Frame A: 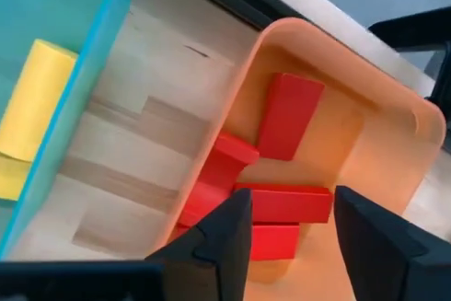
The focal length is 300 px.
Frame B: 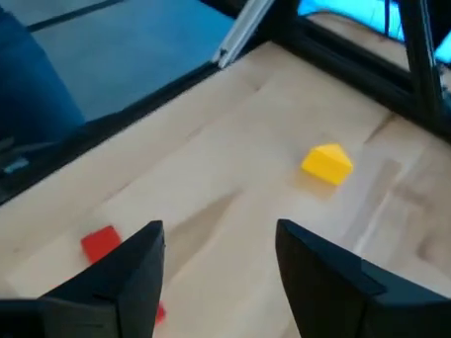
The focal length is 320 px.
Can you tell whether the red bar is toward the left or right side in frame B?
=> Left.
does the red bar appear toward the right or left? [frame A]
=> Right.
